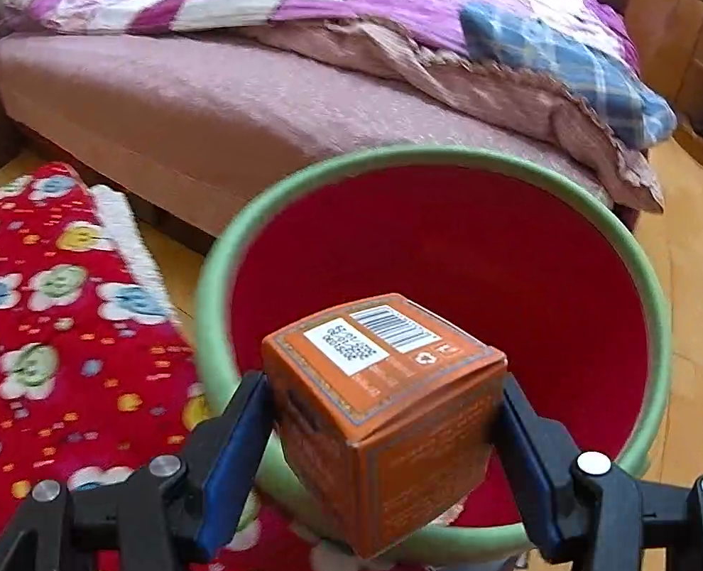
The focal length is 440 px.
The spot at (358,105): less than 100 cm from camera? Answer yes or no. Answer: Yes.
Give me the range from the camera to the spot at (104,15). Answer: About 91.5 cm.
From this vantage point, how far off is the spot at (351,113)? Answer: About 58.3 cm.
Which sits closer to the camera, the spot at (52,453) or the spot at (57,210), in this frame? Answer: The spot at (52,453).
